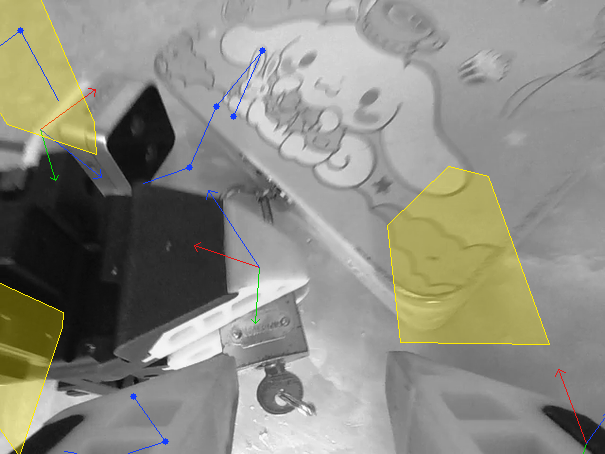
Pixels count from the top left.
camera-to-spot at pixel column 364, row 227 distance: 4 in
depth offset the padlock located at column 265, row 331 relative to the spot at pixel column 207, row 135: -5 in
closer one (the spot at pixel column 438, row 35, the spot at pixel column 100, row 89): the spot at pixel column 438, row 35
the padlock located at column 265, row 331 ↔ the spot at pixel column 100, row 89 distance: 5 in
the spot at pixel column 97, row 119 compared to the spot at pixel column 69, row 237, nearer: the spot at pixel column 69, row 237
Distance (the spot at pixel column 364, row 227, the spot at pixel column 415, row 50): 3 in
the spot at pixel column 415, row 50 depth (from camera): 5 in
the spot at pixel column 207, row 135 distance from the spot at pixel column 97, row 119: 4 in
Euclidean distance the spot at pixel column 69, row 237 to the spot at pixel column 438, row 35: 6 in
